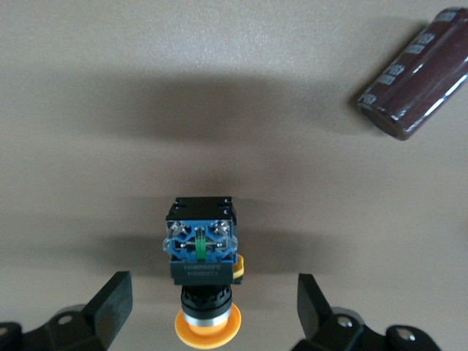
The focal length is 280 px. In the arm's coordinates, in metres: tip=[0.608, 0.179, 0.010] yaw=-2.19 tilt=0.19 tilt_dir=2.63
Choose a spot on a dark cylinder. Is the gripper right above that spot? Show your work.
Dark cylinder: pixel (429, 69)
Going straight down, the gripper lands at: (217, 279)
Gap right in the picture ≈ 0.095 m
Gap up in the picture ≈ 0.113 m
Picture right, in the arm's axes = (cos(yaw), sin(yaw)) = (cos(-2.19), sin(-2.19)) = (-0.580, -0.814)
Picture up, in the arm's axes = (-sin(yaw), cos(yaw)) = (0.814, -0.580)
Move = gap right × picture right + gap up × picture up = 0.095 × (-0.580, -0.814) + 0.113 × (0.814, -0.580) = (0.037, -0.143) m
New position = tip + move = (0.608, 0.179) + (0.037, -0.143) = (0.645, 0.036) m
Length of the move = √(0.037² + (-0.143)²) = 0.148 m
Lined up (within 0.02 m)? 0.148 ≥ 0.02, so no
